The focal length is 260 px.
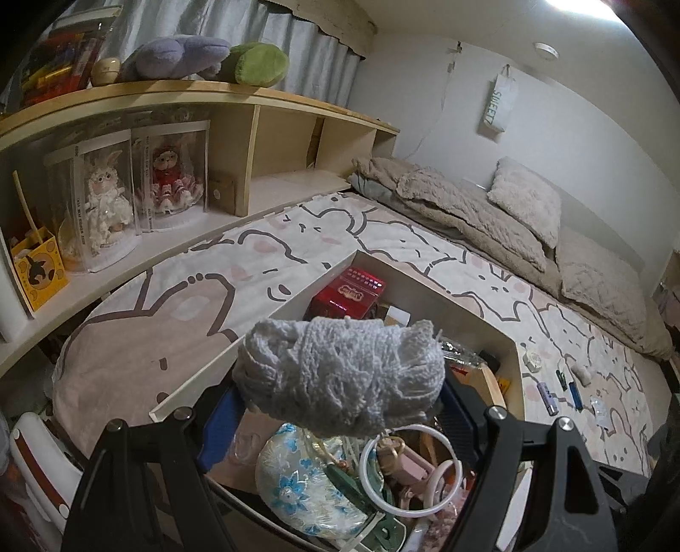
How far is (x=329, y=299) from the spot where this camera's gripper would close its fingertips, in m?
0.157

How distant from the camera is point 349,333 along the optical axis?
0.298ft

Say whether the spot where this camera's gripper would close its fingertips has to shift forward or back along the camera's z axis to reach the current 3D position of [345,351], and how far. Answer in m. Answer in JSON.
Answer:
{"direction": "back", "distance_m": 0.046}

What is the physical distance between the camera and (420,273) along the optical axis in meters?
0.617

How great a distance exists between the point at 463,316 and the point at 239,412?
31.0 centimetres

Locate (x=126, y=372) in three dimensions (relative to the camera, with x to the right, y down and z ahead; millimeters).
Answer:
(-243, 92, 217)

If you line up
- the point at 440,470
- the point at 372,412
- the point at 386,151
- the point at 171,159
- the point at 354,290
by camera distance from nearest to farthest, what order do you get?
the point at 372,412 < the point at 440,470 < the point at 354,290 < the point at 171,159 < the point at 386,151

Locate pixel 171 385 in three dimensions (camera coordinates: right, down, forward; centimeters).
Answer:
(-17.8, 10.0, 22.8)

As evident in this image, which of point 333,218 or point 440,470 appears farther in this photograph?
point 333,218

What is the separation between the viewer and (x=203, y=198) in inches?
19.76

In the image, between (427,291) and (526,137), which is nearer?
(427,291)

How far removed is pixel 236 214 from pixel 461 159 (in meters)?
1.147

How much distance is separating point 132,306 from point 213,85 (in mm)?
357

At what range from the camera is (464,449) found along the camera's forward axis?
67 mm

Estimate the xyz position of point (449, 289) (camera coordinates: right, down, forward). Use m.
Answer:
(0.275, -0.006, 0.601)

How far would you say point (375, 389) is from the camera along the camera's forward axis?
7.9cm

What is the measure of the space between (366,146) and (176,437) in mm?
1134

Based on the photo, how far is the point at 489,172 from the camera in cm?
106.3

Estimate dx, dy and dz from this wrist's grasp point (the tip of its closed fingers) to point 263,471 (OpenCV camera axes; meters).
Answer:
(-0.046, 0.078, 0.002)

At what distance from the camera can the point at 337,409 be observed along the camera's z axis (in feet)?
0.252

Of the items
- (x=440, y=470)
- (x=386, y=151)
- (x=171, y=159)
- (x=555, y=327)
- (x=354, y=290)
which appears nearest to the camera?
(x=440, y=470)

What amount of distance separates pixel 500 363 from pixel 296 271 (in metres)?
0.364

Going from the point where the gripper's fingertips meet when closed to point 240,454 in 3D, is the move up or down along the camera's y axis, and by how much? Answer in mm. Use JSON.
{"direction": "down", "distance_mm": 81}

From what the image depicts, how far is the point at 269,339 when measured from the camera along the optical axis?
93 millimetres

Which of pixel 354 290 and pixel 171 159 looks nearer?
pixel 354 290

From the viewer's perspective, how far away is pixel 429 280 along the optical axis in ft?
1.984

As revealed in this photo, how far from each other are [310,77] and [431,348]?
120.2cm
